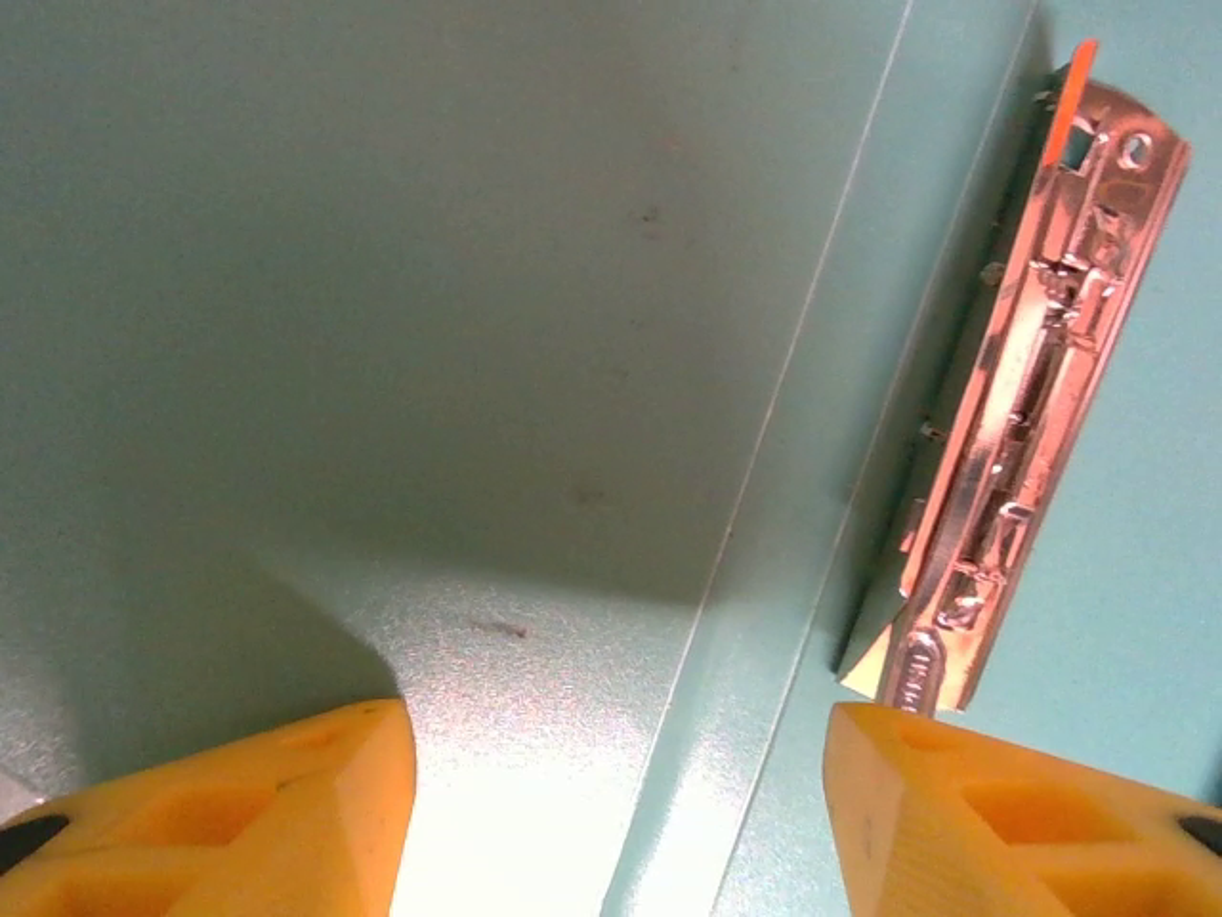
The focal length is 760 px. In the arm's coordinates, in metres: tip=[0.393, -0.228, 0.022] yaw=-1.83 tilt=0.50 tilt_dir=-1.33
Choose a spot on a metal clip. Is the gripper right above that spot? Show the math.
Metal clip: at (1079, 239)
Where the gripper would land: (588, 702)
Error right in the picture ~ 0.069 m
Error up in the picture ~ 0.062 m
Picture right, in the arm's axes = (cos(yaw), sin(yaw)) = (cos(-1.83), sin(-1.83)) = (-0.256, -0.967)
Picture up, in the arm's axes = (-sin(yaw), cos(yaw)) = (0.967, -0.256)
Move = error right * picture right + error up * picture up = 0.069 * (-0.256, -0.967) + 0.062 * (0.967, -0.256) = (0.042, -0.083) m
Target = tip + move = (0.393, -0.228) + (0.042, -0.083) = (0.435, -0.311) m
Distance to move = sqrt(0.042**2 + (-0.083)**2) = 0.093 m
Lined up (within 0.02 m)? 0.093 >= 0.02, so no
